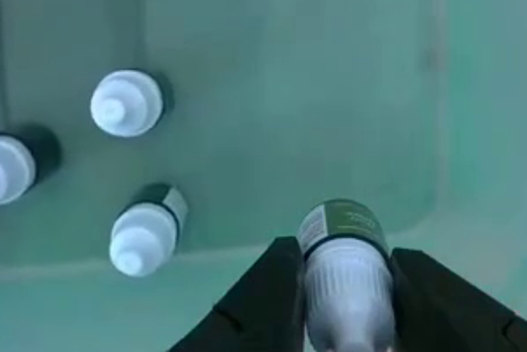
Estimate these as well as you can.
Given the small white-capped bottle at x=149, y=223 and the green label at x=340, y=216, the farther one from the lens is the small white-capped bottle.
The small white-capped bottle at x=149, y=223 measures 0.7 inches across.
